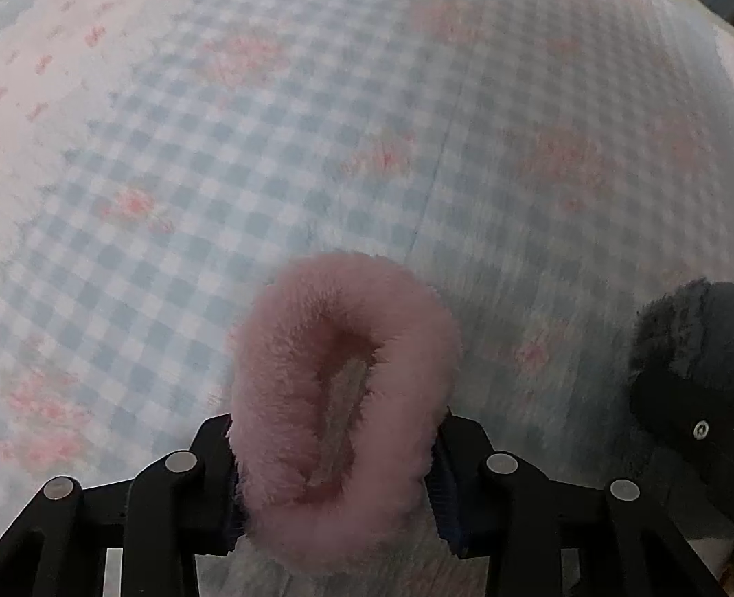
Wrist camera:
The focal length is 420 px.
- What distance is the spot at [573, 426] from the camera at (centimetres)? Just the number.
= 13.2
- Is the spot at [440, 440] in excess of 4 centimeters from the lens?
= yes
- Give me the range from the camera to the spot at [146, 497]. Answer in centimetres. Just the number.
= 6.3
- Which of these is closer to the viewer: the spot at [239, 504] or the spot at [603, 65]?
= spot at [239, 504]
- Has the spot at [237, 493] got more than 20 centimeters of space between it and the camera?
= no
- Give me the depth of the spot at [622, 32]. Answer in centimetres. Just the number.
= 22.3
